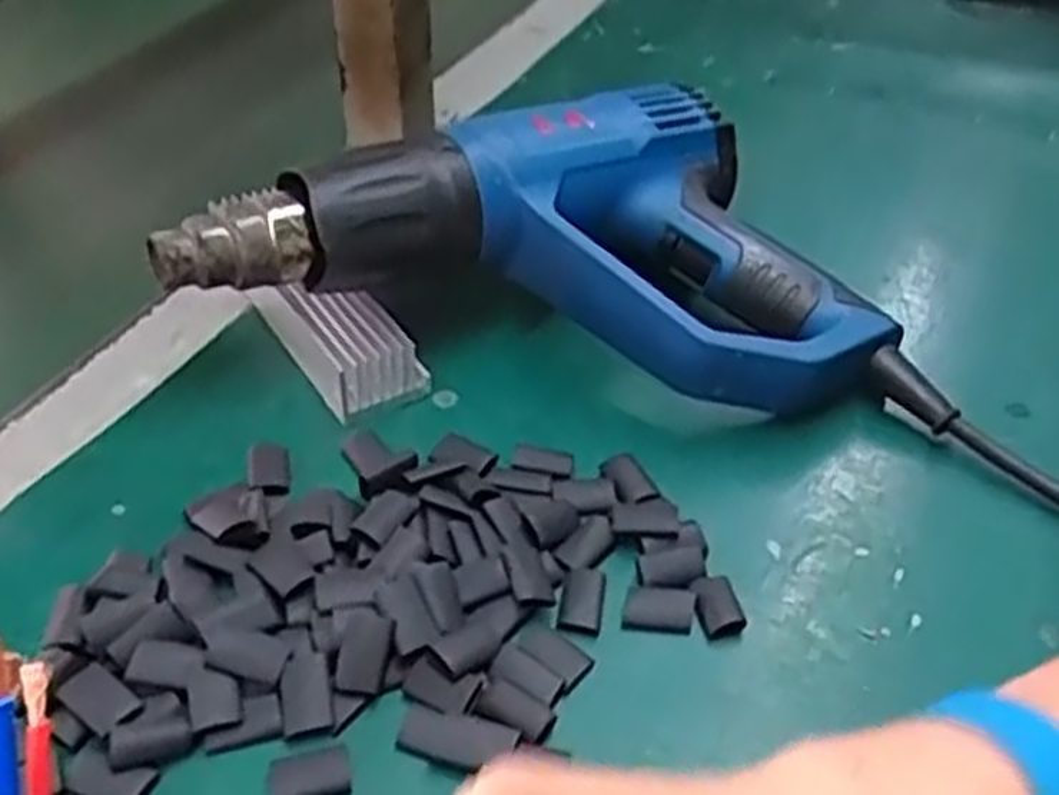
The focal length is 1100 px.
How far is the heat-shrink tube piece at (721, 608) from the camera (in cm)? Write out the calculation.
Opposite edges: (706, 576), (729, 636)
Physical span ≈ 2.3 cm
Span in pixels = √((729 - 706)² + (636 - 576)²) = 64 px
Depth = focal length × physical span / span in pixels = 1100 × 2.3 / 64 = 39.5 cm
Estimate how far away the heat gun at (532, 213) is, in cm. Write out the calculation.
Opposite edges: (150, 235), (853, 382)
Physical span ≈ 32.5 cm
Span in pixels = √((853 - 150)² + (382 - 235)²) = 718 px
Depth = focal length × physical span / span in pixels = 1100 × 32.5 / 718 = 49.8 cm
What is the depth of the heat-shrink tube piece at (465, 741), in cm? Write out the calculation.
Opposite edges: (403, 719), (512, 750)
Physical span ≈ 3.6 cm
Span in pixels = √((512 - 403)² + (750 - 719)²) = 113 px
Depth = focal length × physical span / span in pixels = 1100 × 3.6 / 113 = 35.0 cm
